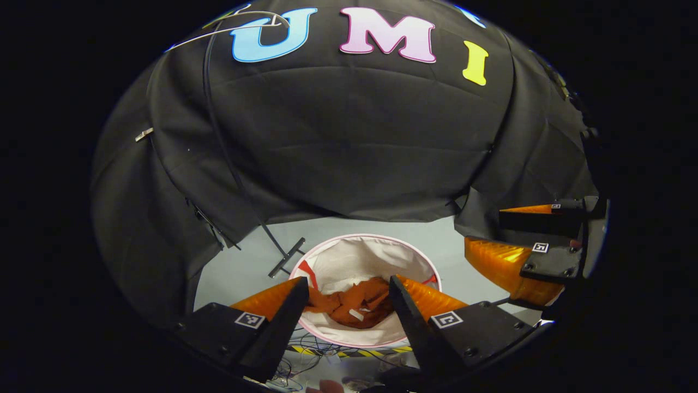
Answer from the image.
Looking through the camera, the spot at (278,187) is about 29.2 in away.
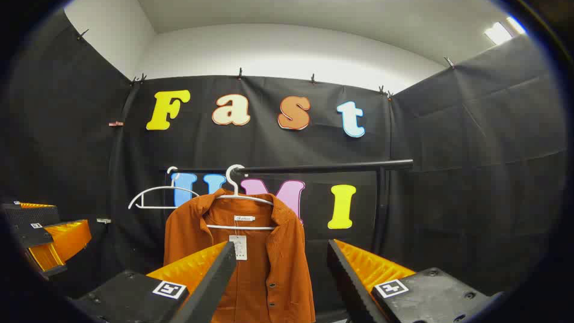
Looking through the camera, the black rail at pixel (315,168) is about 15.5 in away.
